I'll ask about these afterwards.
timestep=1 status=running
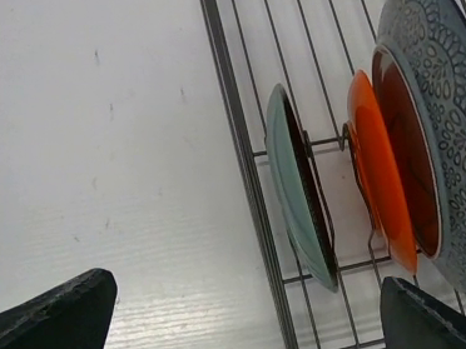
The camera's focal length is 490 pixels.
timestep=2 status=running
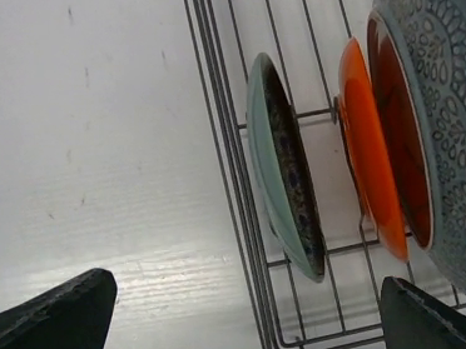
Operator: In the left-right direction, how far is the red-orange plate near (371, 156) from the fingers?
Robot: right 6.2 cm
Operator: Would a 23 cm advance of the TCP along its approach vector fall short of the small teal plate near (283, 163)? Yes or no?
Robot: no
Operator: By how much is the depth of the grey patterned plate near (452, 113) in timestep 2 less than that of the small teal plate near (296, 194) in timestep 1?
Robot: 8.0 cm
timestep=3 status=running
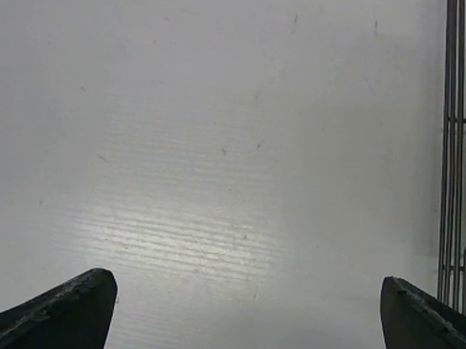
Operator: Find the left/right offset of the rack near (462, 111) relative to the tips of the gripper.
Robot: right 15.5 cm
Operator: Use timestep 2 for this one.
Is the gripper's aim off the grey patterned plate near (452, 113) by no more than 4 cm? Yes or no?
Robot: no
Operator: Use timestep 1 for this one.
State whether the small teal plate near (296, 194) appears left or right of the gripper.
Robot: right
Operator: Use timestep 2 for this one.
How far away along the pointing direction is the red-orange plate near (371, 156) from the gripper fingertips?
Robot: 11.6 cm
